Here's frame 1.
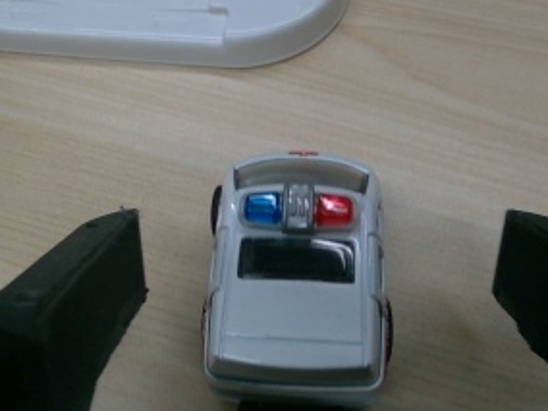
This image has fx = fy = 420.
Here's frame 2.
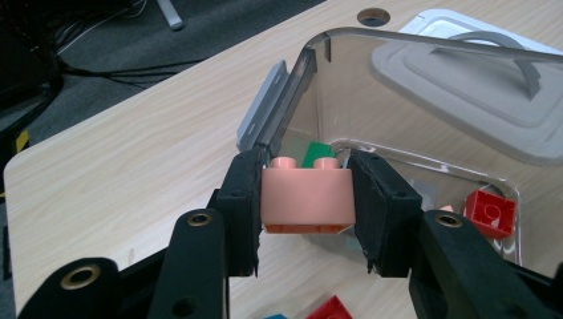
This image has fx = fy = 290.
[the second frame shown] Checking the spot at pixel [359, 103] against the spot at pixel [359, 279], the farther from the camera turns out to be the spot at pixel [359, 103].
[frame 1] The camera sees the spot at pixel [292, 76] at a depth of 14.4 cm.
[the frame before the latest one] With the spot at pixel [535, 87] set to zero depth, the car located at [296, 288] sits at -4.6 cm.
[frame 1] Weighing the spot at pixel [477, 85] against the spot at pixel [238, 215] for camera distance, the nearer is the spot at pixel [238, 215].
